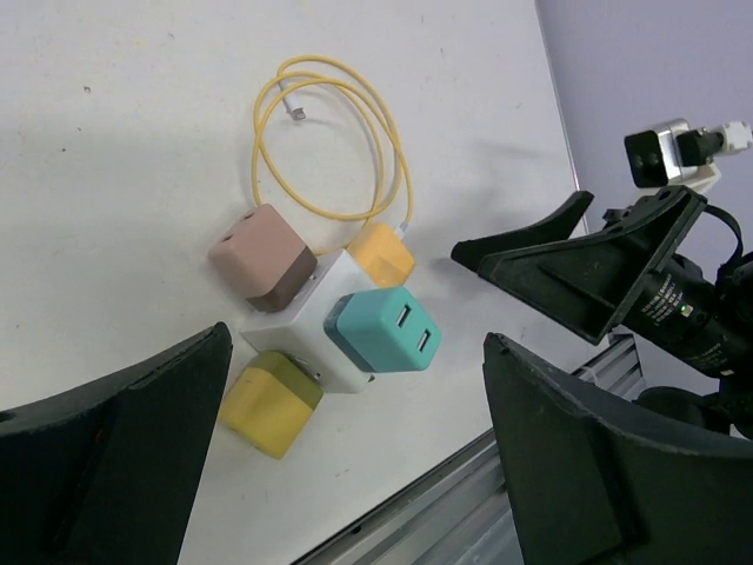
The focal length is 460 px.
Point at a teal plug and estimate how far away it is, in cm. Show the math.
Position in the image: (380, 326)
Opposite edges: (351, 294), (420, 370)
Size in the image = √((420 - 351)² + (370 - 294)²) = 103 px
Physical size ≈ 5.2 cm
Depth = focal length · physical size / size in the image = 460 · 5.2 / 103 = 23.2 cm
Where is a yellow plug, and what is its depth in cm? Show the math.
Position in the image: (378, 250)
Opposite edges: (361, 229), (405, 281)
Size in the image = √((405 - 361)² + (281 - 229)²) = 68 px
Physical size ≈ 4.4 cm
Depth = focal length · physical size / size in the image = 460 · 4.4 / 68 = 29.8 cm
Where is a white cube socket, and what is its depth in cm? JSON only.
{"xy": [291, 330], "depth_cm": 23.5}
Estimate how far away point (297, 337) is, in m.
0.24
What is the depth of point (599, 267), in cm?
26.6
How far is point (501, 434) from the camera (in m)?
0.13
